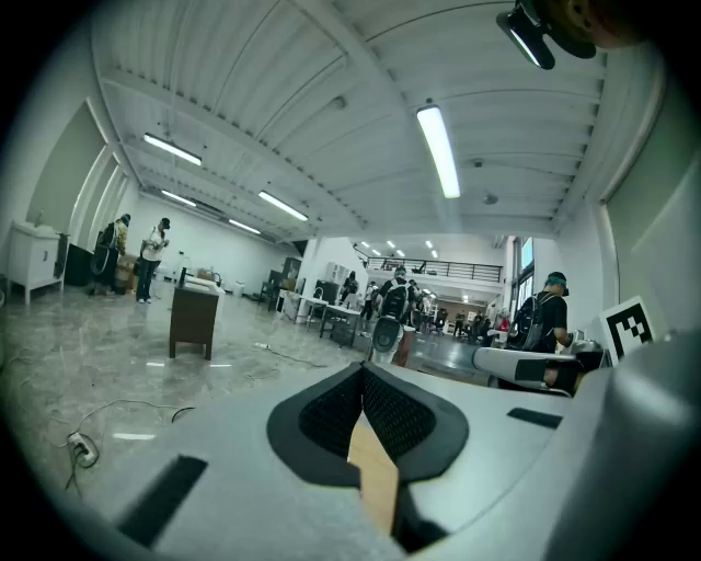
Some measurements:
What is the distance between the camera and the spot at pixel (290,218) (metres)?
~4.30 m
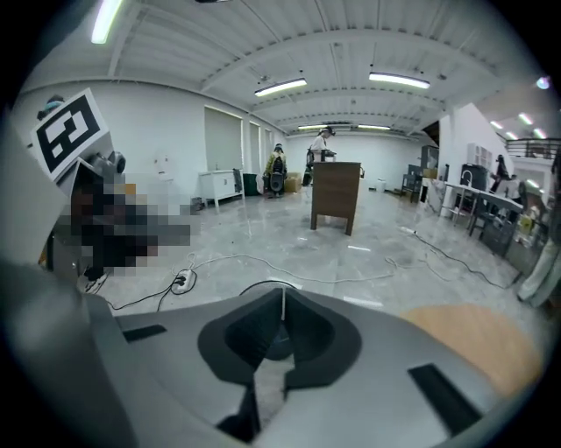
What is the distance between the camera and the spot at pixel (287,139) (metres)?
~5.42 m
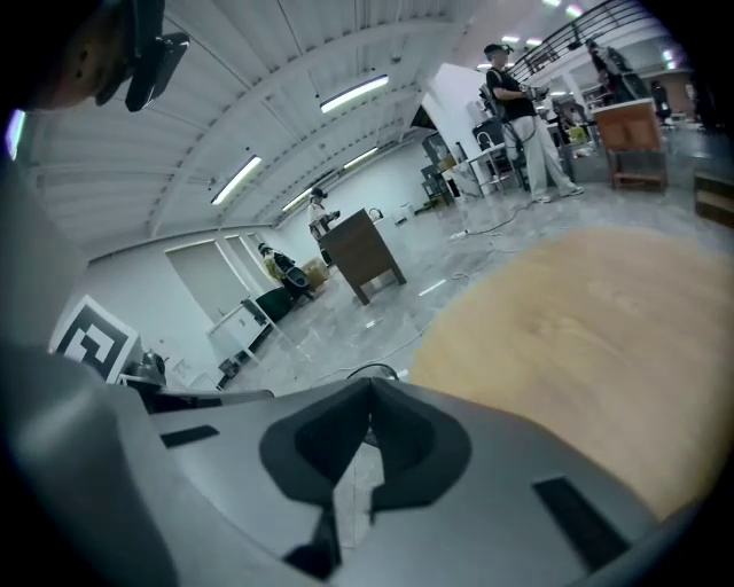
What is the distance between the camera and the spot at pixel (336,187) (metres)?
~4.97 m
